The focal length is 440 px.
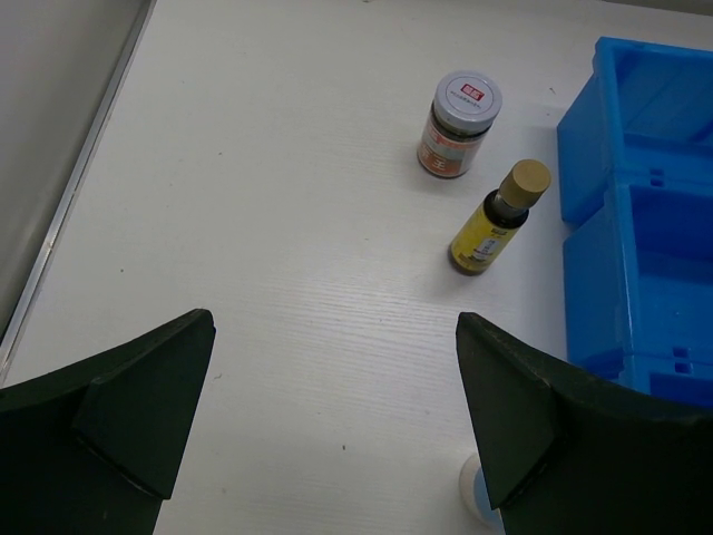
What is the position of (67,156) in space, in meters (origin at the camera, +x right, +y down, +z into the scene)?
(-0.320, -0.132, 0.494)

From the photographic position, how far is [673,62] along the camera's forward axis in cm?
41.4

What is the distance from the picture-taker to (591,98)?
0.427m

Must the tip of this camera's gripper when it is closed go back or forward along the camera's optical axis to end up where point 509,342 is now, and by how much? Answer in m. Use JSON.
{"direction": "back", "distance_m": 0.038}

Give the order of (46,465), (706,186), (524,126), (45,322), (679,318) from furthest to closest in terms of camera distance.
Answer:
(524,126) → (679,318) → (45,322) → (706,186) → (46,465)

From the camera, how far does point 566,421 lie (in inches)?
2.91

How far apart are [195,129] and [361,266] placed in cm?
24.3

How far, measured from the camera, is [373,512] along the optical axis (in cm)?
36.3

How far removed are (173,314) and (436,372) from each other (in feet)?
0.829

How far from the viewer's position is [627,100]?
1.515ft

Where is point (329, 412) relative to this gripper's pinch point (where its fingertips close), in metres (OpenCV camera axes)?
(-0.011, 0.109, 0.239)

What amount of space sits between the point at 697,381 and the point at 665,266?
18.5 cm

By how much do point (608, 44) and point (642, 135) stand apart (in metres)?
0.147

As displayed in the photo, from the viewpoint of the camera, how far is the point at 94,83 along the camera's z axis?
52.7cm

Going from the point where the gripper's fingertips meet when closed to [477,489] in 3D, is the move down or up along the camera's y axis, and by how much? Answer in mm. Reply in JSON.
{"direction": "down", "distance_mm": 151}

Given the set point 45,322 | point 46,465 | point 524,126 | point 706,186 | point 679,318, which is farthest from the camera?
point 524,126

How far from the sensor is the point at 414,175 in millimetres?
476

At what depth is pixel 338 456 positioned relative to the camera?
377 mm

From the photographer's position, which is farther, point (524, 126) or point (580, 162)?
point (524, 126)

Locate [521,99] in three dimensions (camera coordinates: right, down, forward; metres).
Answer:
(0.208, -0.205, 0.519)

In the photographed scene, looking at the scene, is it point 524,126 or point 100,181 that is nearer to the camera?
point 100,181

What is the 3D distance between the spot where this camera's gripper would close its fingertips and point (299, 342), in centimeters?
26.7

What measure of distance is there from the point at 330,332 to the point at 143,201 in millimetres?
238

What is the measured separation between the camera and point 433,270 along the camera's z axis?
440 millimetres

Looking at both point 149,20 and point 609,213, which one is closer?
point 609,213

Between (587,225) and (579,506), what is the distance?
1.293 feet

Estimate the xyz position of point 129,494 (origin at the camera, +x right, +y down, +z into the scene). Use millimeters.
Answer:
(-48, 49, 95)
